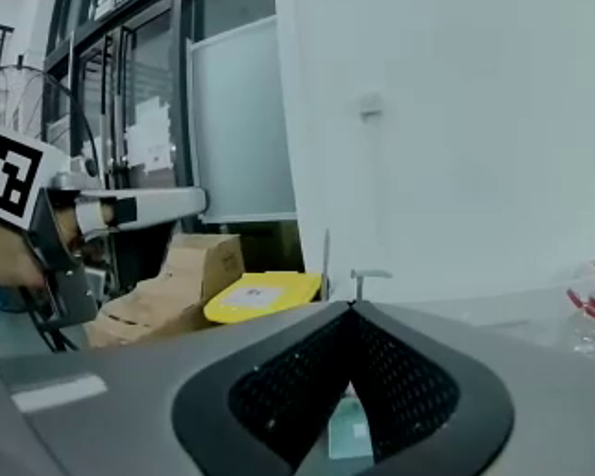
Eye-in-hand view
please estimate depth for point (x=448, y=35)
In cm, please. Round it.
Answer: Close to 77 centimetres.
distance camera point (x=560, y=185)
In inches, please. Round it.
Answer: Looks like 30 inches.
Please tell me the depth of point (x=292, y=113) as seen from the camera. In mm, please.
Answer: Estimated at 1104 millimetres.
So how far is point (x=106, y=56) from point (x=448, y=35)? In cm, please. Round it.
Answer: approx 273 centimetres
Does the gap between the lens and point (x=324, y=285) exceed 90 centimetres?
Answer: Yes.
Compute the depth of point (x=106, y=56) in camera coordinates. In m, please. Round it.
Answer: Close to 1.97 metres.
